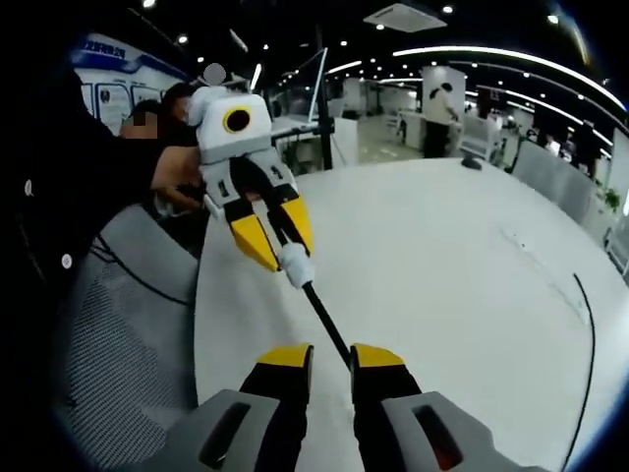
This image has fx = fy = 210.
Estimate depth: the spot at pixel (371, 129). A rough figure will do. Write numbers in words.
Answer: One hundred seventy-two inches.
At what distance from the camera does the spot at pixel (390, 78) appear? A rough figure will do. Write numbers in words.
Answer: One hundred sixty inches.
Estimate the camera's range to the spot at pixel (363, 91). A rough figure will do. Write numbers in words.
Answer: One hundred seventy-four inches.
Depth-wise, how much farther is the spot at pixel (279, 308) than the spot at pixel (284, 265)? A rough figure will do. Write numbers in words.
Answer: Four inches.
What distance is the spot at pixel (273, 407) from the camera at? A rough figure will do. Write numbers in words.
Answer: Two inches.
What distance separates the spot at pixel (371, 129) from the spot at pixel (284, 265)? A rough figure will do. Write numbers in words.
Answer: Two hundred four inches.
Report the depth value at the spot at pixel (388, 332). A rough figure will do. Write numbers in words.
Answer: Eight inches.
